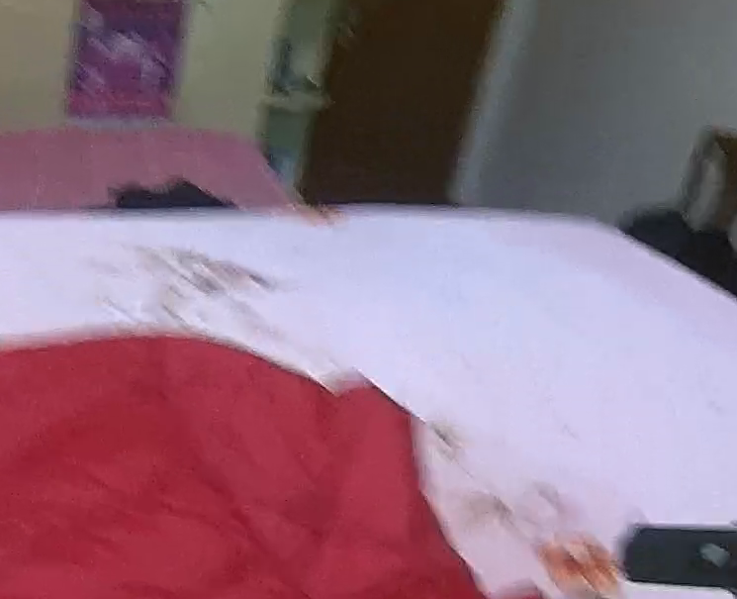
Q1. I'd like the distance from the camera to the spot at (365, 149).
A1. 3.39 m

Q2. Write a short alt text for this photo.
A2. Blurry bedroom view with red cloth on a bed

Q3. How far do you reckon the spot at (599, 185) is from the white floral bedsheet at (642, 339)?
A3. 2.37 m

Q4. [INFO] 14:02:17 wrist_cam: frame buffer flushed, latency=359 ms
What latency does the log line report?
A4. The log line reports a latency of 359 ms.

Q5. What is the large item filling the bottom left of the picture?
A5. a red cloth

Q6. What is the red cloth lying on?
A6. The red cloth is lying on a white sheet with a printed pattern.

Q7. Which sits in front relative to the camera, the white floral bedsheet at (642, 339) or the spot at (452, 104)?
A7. the white floral bedsheet at (642, 339)

